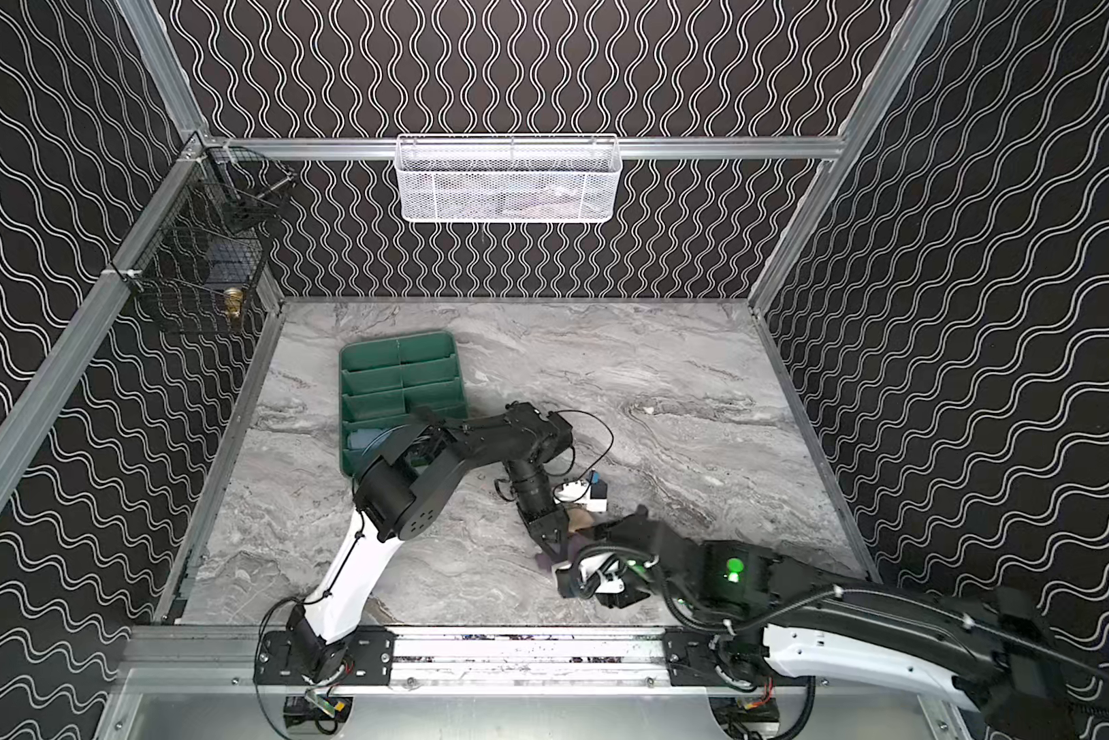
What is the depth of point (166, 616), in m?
0.826
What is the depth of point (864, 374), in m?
0.914
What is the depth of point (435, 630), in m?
0.795
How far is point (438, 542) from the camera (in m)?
0.873
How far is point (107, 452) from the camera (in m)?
0.732
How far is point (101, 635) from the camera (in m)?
0.719
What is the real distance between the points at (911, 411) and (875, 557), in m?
0.280
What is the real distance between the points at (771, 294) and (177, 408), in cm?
128.9
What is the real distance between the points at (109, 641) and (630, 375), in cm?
100.1
